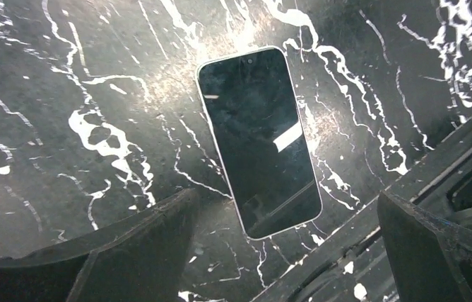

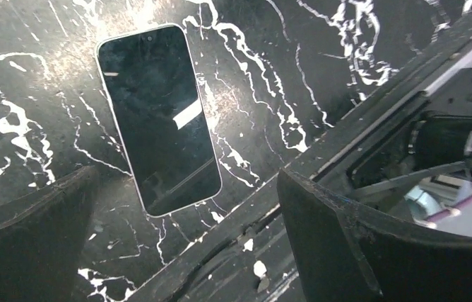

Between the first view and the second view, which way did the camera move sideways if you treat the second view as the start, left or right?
Left
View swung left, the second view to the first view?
Yes
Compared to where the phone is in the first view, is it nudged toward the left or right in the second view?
Left
